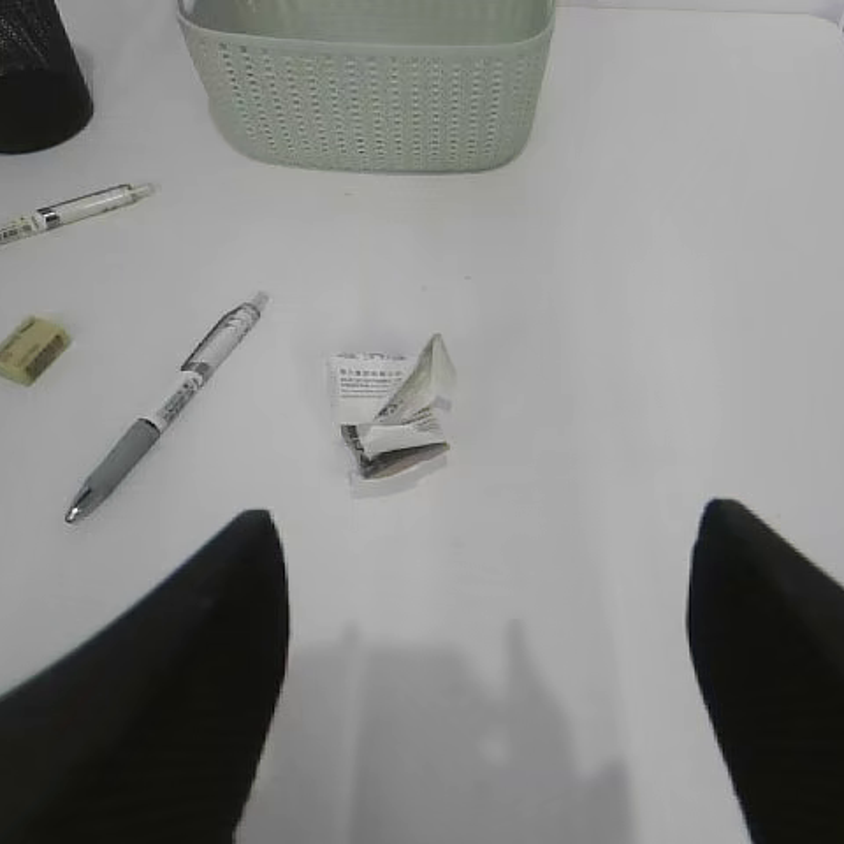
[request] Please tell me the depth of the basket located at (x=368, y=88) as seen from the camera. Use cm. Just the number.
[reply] 47.0
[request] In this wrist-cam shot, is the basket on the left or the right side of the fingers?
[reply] left
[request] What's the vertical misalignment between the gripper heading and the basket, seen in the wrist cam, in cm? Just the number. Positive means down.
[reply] -2.7
